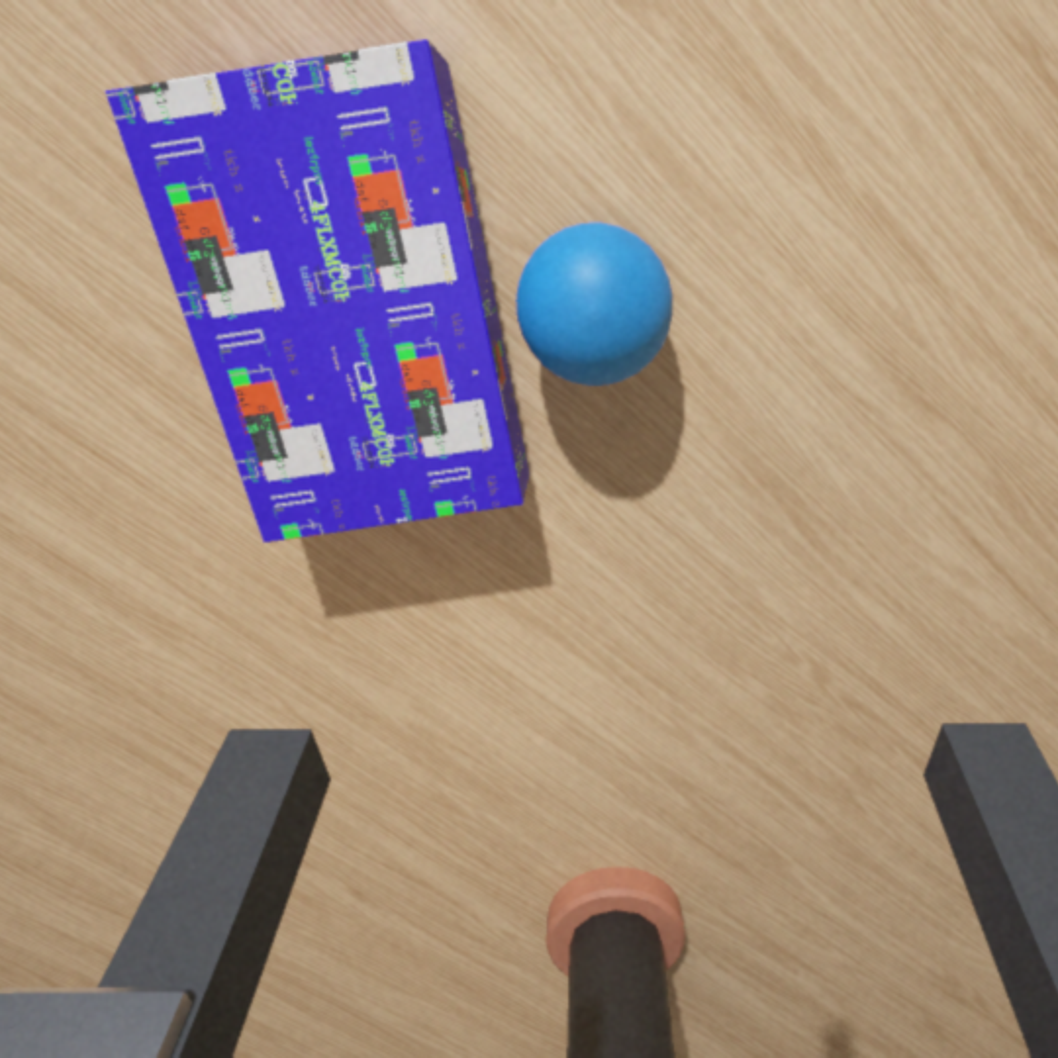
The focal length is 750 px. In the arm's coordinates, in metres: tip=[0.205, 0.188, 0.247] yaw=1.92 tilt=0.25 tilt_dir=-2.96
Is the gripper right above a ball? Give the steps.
Ball: at (594, 304)
Where the gripper would land: (598, 404)
Error right in the picture ≈ -0.002 m
Error up in the picture ≈ 0.054 m
Picture right, in the arm's axes = (cos(yaw), sin(yaw)) = (cos(1.92), sin(1.92)) = (-0.342, 0.940)
Picture up, in the arm's axes = (-sin(yaw), cos(yaw)) = (-0.940, -0.342)
Move = error right · picture right + error up · picture up = -0.002 · (-0.342, 0.940) + 0.054 · (-0.940, -0.342) = (-0.050, -0.020) m
Goal = tip + move = (0.205, 0.188) + (-0.050, -0.020) = (0.155, 0.168) m
Distance to move = √((-0.050)² + (-0.020)²) = 0.054 m
Lined up (within 0.02 m)? 0.054 ≥ 0.02, so no
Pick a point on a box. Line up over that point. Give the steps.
Box: at (334, 285)
Where the gripper would land: (598, 404)
Error right in the picture ≈ -0.106 m
Error up in the picture ≈ 0.061 m
Picture right, in the arm's axes = (cos(yaw), sin(yaw)) = (cos(1.92), sin(1.92)) = (-0.342, 0.940)
Picture up, in the arm's axes = (-sin(yaw), cos(yaw)) = (-0.940, -0.342)
Move = error right · picture right + error up · picture up = -0.106 · (-0.342, 0.940) + 0.061 · (-0.940, -0.342) = (-0.021, -0.121) m
Goal = tip + move = (0.205, 0.188) + (-0.021, -0.121) = (0.184, 0.067) m
Distance to move = √((-0.021)² + (-0.121)²) = 0.123 m
Lined up already (within 0.02 m)? 0.123 ≥ 0.02, so no
